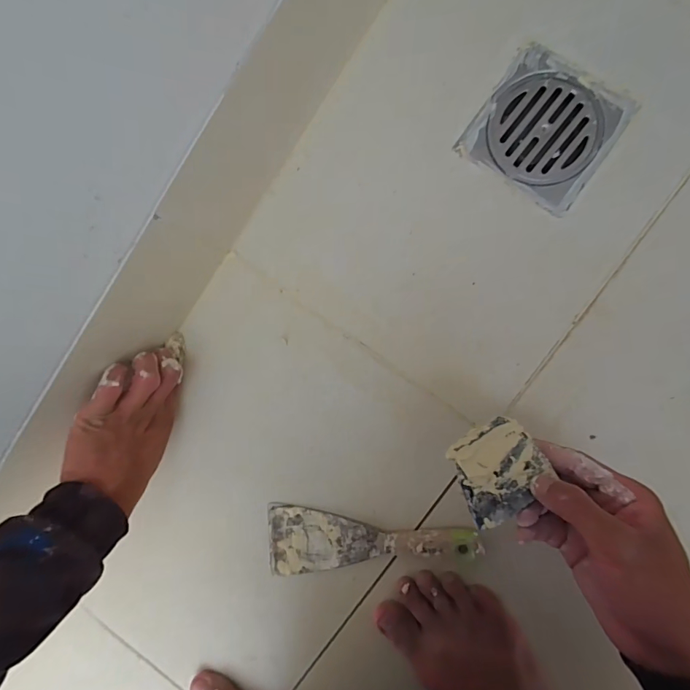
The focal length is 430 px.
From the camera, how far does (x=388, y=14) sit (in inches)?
15.97

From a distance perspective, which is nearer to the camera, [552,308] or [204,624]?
[552,308]

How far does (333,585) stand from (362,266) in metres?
0.332

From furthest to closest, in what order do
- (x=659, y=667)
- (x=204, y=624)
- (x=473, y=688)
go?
(x=204, y=624) > (x=473, y=688) > (x=659, y=667)

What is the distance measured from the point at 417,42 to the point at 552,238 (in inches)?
8.80

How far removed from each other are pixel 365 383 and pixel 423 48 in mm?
320

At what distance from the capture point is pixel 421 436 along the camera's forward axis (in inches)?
16.28

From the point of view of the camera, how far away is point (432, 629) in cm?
39.3

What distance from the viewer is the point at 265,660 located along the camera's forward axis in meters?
0.440

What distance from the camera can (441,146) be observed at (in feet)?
1.322

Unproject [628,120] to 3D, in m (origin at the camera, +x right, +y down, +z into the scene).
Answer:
(0.248, -0.196, 0.377)

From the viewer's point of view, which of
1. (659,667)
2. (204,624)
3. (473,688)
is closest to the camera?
(659,667)

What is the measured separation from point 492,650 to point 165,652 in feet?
1.072

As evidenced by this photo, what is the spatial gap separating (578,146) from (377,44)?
8.23 inches

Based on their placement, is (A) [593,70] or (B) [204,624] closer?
(A) [593,70]

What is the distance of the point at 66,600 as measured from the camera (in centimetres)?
29.7

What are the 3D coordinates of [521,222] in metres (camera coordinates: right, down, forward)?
(0.161, -0.111, 0.392)

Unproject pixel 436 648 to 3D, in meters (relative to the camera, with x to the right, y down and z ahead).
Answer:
(0.082, 0.273, 0.387)

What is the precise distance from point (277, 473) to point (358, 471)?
3.17 inches

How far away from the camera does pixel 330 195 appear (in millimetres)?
414

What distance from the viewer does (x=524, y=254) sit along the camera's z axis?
0.396 meters

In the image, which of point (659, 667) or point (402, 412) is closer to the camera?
point (659, 667)

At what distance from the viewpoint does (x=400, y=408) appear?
416 mm
